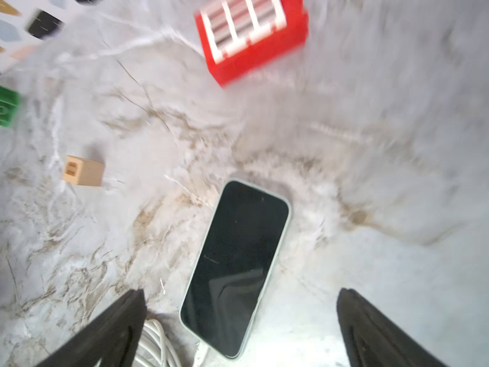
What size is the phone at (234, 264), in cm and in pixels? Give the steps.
Physical size ≈ 16.0 cm
Opposite edges: (206, 343), (262, 187)
Size in pixels = √((262 − 206)² + (343 − 187)²) = 166 px
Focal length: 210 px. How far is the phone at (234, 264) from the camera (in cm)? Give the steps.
Depth = focal length × physical size ÷ size in pixels = 210 × 16.0 ÷ 166 = 20.2 cm
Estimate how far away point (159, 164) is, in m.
0.249
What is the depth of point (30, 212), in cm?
31.2
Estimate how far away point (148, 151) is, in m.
0.255
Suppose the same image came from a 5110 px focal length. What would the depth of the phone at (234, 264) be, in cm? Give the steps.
Depth = focal length × physical size ÷ size in pixels = 5110 × 16.0 ÷ 166 = 492.5 cm
